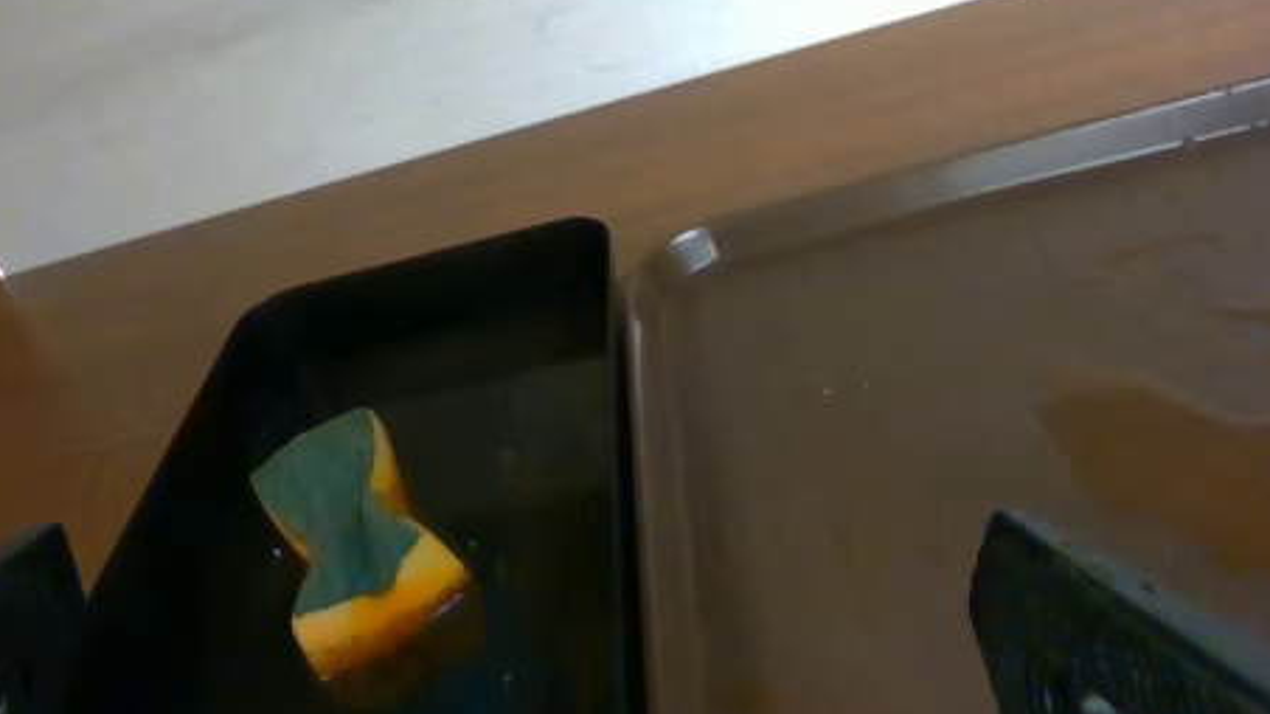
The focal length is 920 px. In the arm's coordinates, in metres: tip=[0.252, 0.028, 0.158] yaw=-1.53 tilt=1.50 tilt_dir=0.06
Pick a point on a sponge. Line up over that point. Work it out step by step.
Sponge: at (383, 580)
Going straight down, the gripper lands: below the picture
Offset right in the picture ≈ -0.096 m
Offset up in the picture ≈ 0.131 m
Picture right, in the arm's axes = (cos(yaw), sin(yaw)) = (cos(-1.53), sin(-1.53)) = (0.041, -0.999)
Picture up, in the arm's axes = (-sin(yaw), cos(yaw)) = (0.999, 0.041)
Move = offset right × picture right + offset up × picture up = -0.096 × (0.041, -0.999) + 0.131 × (0.999, 0.041) = (0.127, 0.101) m
Target = tip + move = (0.252, 0.028) + (0.127, 0.101) = (0.379, 0.129) m
Distance to move = √(0.127² + 0.101²) = 0.162 m
Lined up already (within 0.02 m)? 0.162 ≥ 0.02, so no
